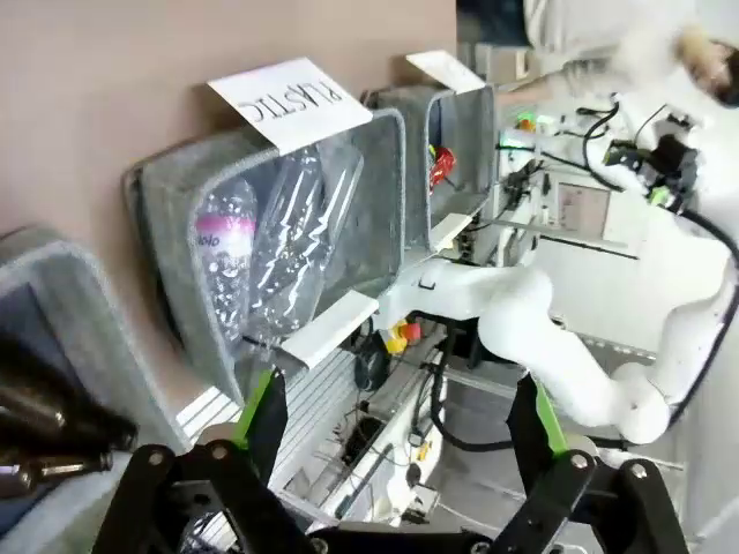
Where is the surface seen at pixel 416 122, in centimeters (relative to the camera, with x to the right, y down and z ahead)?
(5.7, -19.8, 49.0)

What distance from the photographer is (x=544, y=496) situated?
80 millimetres

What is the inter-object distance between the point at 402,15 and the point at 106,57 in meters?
0.471

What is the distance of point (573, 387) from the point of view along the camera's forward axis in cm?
69.3

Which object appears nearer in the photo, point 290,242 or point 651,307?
point 290,242

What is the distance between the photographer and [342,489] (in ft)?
2.852

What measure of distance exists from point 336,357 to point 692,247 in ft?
9.487

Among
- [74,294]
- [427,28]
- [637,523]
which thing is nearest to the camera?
[637,523]

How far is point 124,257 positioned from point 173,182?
0.091 metres

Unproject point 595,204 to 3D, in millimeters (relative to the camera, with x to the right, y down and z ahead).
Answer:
(1388, -485, 2300)

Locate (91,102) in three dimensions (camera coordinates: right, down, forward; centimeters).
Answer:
(-20.6, -13.4, 23.9)

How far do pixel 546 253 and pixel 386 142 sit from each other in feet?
9.502

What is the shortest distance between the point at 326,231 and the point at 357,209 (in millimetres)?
62

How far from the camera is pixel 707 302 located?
0.560m

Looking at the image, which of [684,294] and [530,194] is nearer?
[530,194]

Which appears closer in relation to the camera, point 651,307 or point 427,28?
point 427,28

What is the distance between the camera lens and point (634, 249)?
263.7 centimetres

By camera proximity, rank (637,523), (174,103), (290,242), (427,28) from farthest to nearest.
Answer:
1. (427,28)
2. (290,242)
3. (174,103)
4. (637,523)

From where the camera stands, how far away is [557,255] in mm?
2985

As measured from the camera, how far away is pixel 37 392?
23.0cm

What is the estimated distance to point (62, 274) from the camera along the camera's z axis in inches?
9.02

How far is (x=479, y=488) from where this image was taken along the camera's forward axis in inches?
99.05

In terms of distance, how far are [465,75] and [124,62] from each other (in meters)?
0.515
